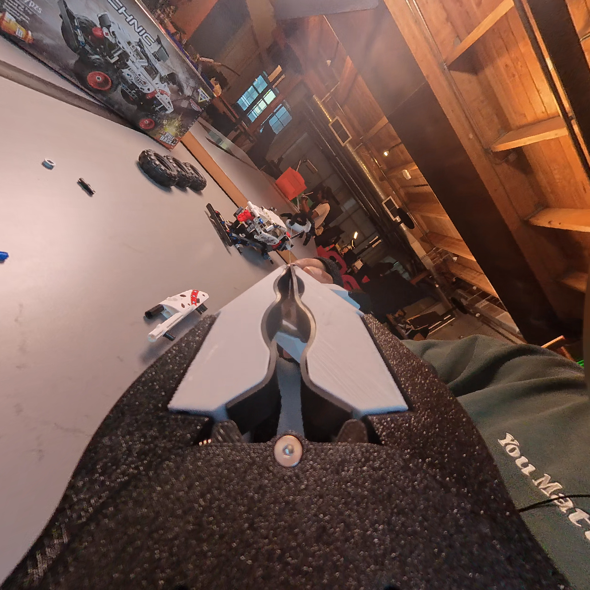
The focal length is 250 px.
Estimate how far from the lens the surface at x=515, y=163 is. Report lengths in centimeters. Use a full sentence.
The z-distance from the camera to the surface at x=515, y=163 is 341.6 cm.

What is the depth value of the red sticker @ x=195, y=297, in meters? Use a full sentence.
From the viewpoint of this photo, the red sticker @ x=195, y=297 is 0.249 m away.

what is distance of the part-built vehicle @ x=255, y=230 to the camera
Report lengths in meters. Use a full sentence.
The camera sees the part-built vehicle @ x=255, y=230 at a depth of 0.500 m.

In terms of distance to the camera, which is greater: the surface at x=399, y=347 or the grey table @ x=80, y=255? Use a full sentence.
Depth comparison of the surface at x=399, y=347 and the grey table @ x=80, y=255: the farther is the grey table @ x=80, y=255.

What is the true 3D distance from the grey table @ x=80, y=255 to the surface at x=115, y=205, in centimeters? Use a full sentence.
A straight line from the grey table @ x=80, y=255 to the surface at x=115, y=205 would be 10.1 cm long.

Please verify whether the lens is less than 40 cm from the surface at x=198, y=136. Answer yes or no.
No.

